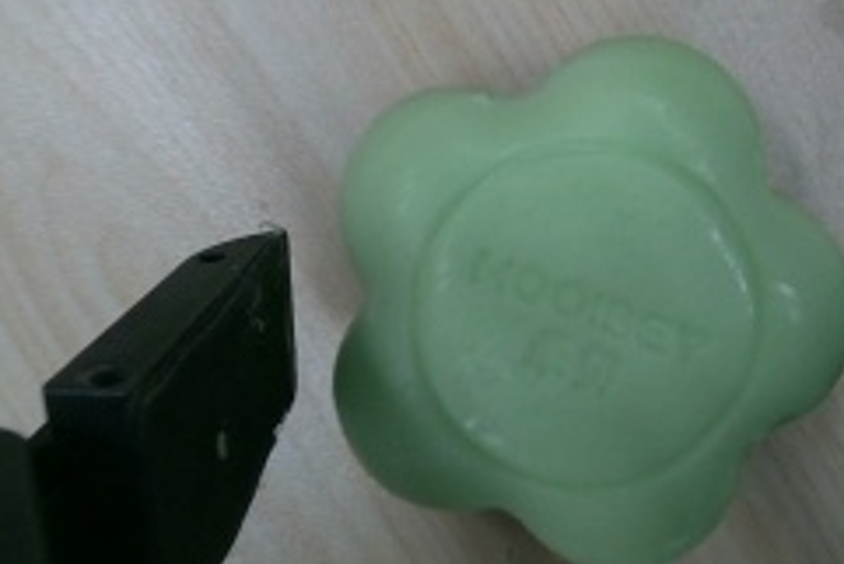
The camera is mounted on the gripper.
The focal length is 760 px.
[INFO] the green flower-shaped soap bar located at (607,320) est. width: 6.0 cm.
[INFO] estimated depth of the green flower-shaped soap bar located at (607,320): 8.4 cm.
